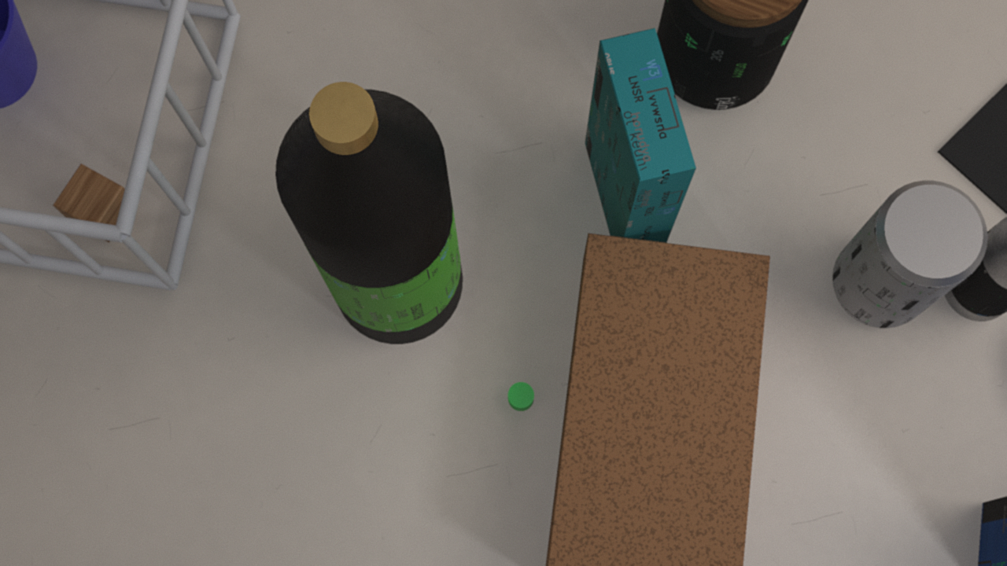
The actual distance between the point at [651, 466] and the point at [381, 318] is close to 7.4in.
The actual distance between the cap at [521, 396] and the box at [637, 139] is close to 8.2in.
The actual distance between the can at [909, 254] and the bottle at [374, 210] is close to 13.0in.
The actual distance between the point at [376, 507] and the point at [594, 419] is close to 6.3in.
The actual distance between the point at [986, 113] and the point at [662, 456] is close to 13.7in.
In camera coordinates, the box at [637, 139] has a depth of 30.0in.
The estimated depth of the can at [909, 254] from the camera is 31.3in.
